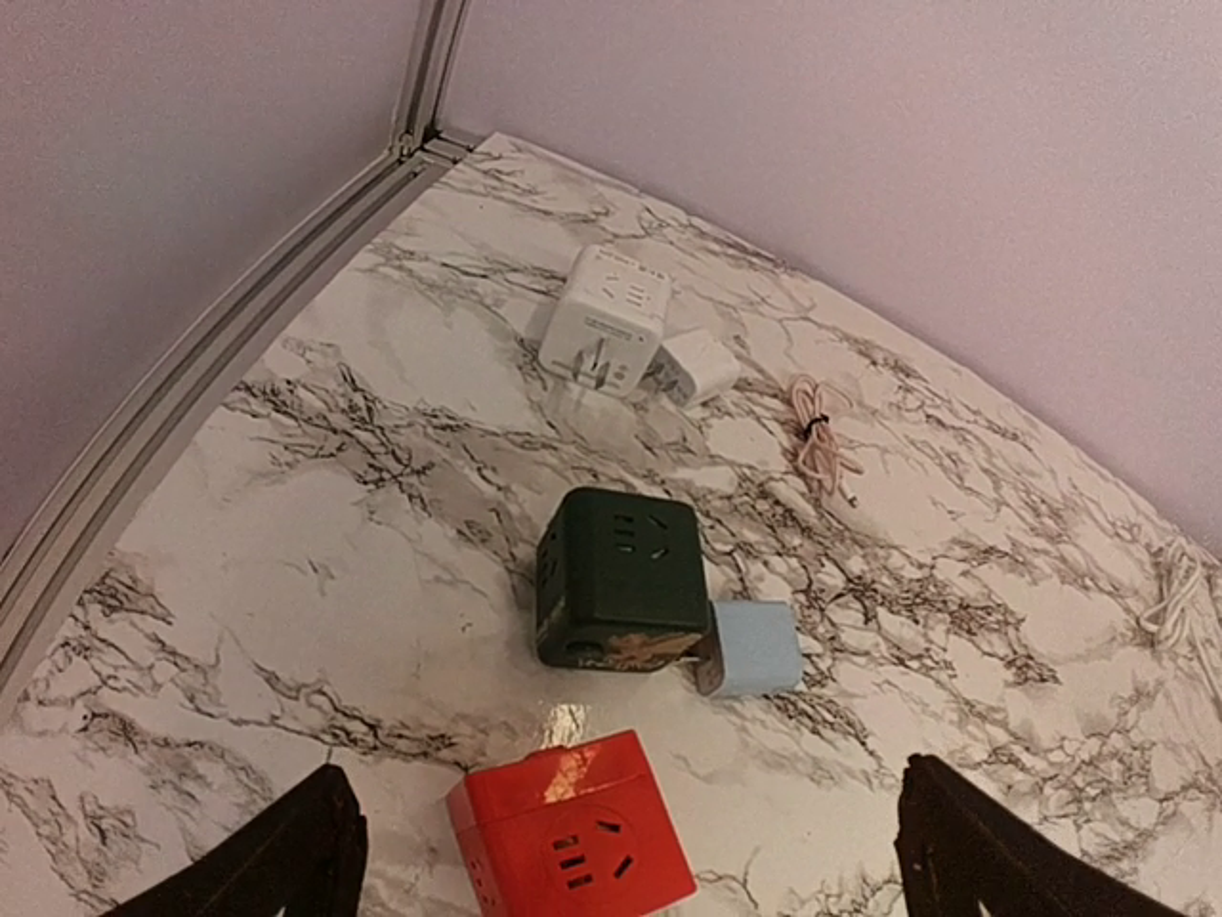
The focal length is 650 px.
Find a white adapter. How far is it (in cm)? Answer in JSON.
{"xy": [608, 319], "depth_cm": 32.2}
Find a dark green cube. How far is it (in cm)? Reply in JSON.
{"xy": [621, 593], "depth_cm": 22.9}
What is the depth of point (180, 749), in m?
0.184
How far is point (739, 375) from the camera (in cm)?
42.2
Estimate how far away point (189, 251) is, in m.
0.304
